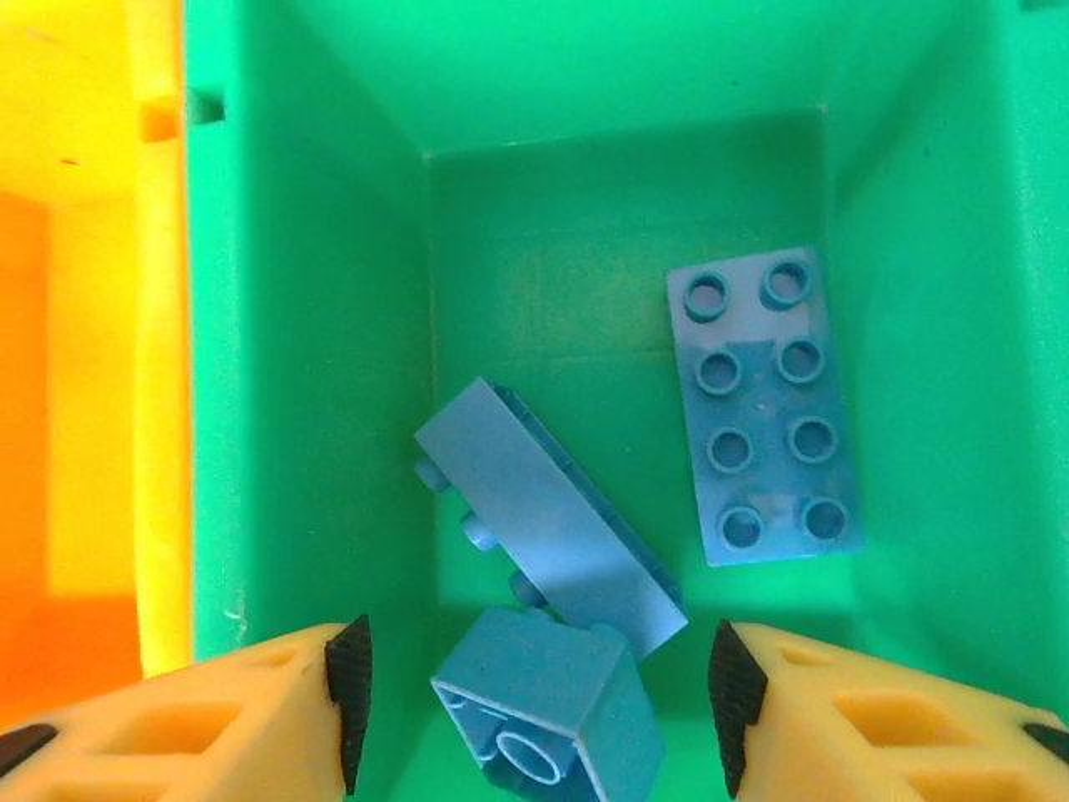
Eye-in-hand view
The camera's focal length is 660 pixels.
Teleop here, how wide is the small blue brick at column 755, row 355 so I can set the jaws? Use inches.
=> Probably around 1.2in.
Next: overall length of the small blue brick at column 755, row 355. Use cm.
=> My estimate is 6.2cm.
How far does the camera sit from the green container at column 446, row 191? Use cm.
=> Around 16.8cm.
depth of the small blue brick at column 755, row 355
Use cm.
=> Somewhere near 13.4cm.
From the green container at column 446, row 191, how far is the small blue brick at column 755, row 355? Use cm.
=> I get 8.8cm.
